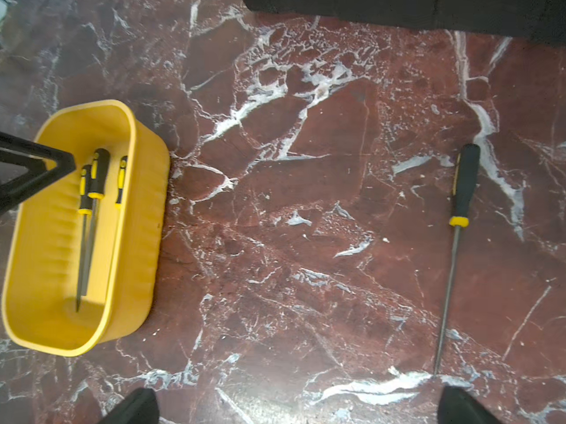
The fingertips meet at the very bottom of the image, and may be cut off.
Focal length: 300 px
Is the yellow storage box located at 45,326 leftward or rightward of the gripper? left
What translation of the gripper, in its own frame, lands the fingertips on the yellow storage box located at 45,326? left by 28.8 centimeters, then down by 15.2 centimeters, then forward by 19.4 centimeters
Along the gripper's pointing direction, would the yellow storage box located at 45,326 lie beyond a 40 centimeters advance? no
